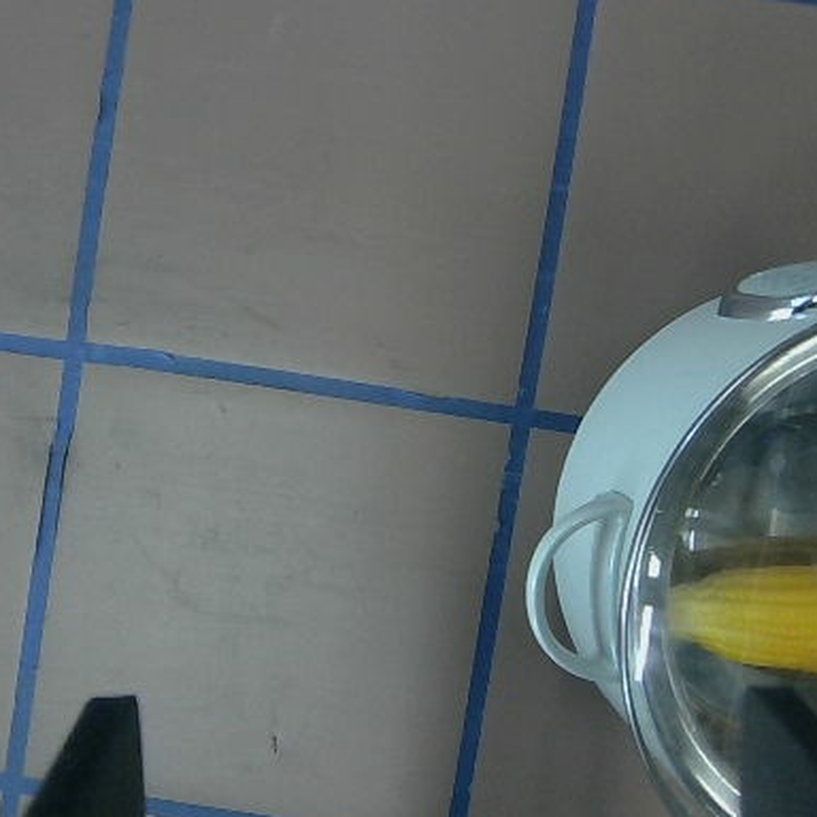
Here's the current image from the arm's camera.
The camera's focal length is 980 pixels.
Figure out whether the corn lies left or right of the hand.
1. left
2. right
2
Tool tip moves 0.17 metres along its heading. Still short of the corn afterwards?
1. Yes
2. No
1
